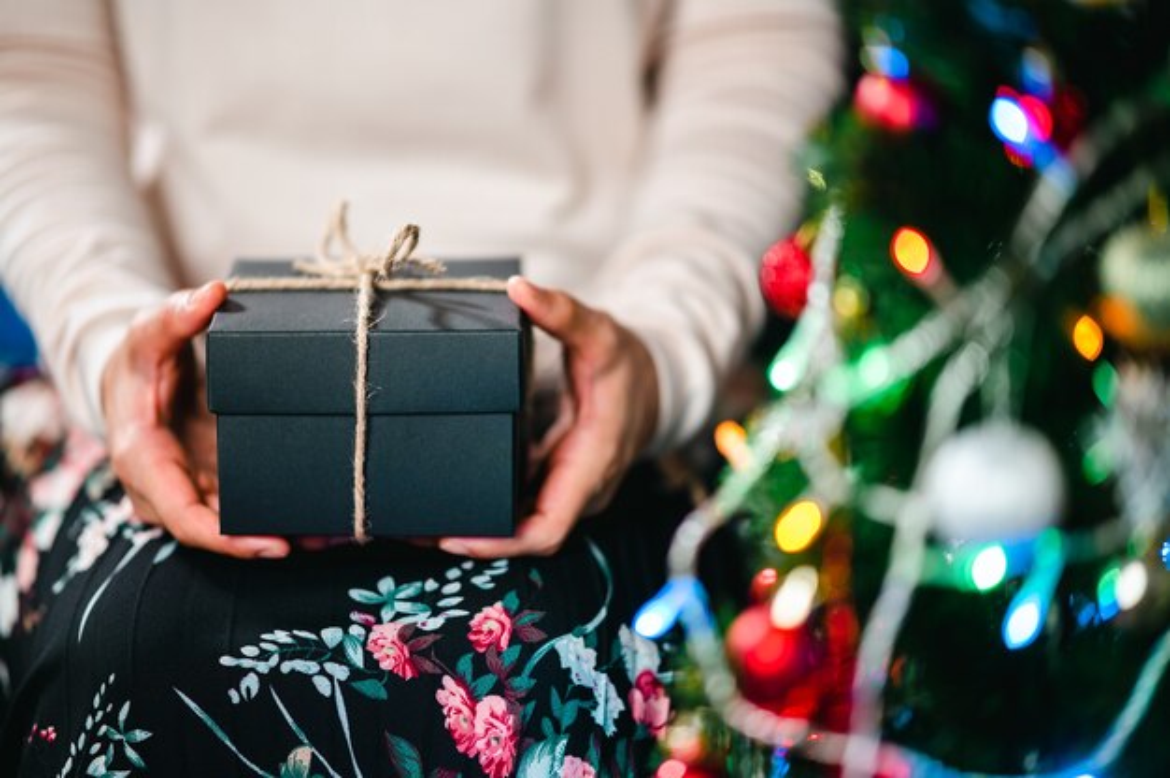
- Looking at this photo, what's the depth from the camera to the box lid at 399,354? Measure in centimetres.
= 74.6
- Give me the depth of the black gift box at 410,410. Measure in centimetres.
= 75.5
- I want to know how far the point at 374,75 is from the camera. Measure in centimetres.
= 95.7
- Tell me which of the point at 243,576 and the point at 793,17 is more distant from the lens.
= point at 793,17
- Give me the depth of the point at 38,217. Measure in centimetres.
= 91.2
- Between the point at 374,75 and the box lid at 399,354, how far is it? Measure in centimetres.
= 26.2
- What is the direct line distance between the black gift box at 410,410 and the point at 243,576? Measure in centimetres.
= 11.1
